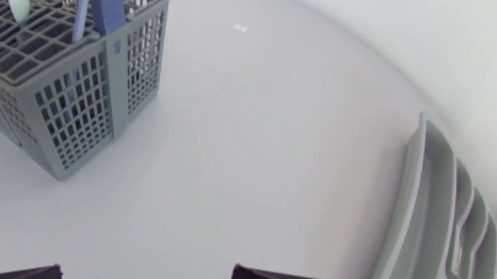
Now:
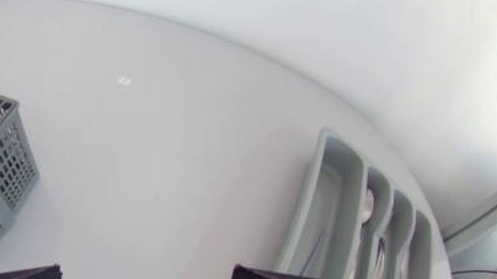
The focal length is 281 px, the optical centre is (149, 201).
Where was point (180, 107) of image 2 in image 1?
[296, 62]
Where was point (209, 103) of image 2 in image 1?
[321, 67]
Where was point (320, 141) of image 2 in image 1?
[421, 122]
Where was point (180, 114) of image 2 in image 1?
[297, 69]
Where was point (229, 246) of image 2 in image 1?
[349, 202]
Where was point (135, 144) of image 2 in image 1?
[258, 84]
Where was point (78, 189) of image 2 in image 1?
[201, 113]
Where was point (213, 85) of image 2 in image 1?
[322, 52]
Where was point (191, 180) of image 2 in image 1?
[313, 129]
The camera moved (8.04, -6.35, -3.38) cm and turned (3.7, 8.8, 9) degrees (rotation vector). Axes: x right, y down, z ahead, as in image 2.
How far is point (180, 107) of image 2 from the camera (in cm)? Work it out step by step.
Same point in image 1: (296, 62)
Lens distortion: too large to triangulate
Depth ≈ 40.2 cm
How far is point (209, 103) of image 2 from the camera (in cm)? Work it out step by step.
Same point in image 1: (321, 67)
Lens distortion: too large to triangulate
Depth ≈ 41.5 cm
